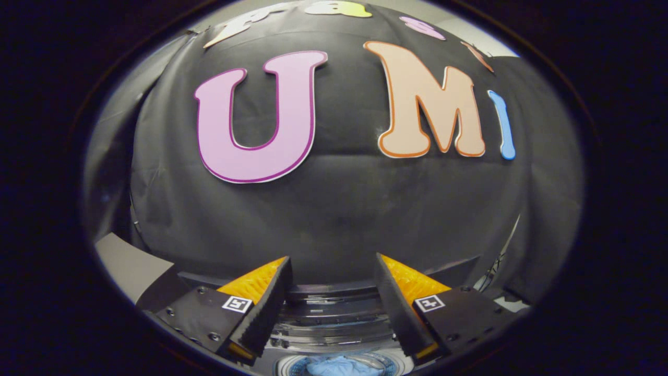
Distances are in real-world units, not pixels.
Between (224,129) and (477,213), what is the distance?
0.655 m

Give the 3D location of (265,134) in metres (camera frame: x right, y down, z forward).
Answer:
(-0.131, -0.127, 0.275)

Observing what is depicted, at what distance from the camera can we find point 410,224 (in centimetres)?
33.9

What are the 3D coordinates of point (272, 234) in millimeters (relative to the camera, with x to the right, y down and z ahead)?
(-135, 94, 329)

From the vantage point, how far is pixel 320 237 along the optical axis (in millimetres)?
335

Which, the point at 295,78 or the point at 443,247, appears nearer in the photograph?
the point at 295,78

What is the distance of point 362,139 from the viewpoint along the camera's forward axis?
0.284m

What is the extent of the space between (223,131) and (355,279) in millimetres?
487

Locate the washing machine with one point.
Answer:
(334, 318)

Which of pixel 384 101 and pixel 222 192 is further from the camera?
pixel 222 192

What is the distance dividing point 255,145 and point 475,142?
490 millimetres

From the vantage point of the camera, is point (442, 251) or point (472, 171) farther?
point (442, 251)

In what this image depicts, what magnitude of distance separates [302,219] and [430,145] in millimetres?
303

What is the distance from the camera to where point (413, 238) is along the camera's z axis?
350 mm

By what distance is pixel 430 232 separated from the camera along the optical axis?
35.0 cm

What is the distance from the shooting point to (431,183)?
316 mm

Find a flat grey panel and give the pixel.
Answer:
(128, 266)

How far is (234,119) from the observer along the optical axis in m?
0.261

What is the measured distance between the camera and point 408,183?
313mm
